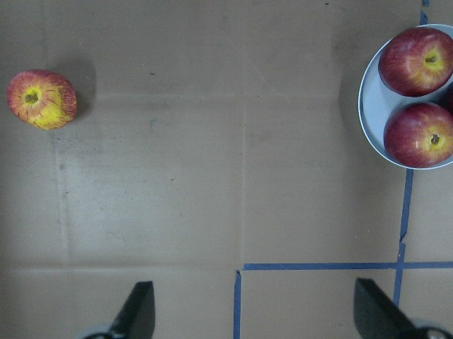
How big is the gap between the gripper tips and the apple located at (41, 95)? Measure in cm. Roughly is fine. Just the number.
33
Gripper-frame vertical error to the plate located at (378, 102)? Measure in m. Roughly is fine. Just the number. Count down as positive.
-0.12
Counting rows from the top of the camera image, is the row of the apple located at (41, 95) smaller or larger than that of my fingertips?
smaller
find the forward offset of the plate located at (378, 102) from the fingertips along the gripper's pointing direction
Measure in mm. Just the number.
282
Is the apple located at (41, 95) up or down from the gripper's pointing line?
up
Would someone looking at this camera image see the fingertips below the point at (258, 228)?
yes
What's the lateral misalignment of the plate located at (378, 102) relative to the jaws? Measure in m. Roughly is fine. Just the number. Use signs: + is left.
-0.18
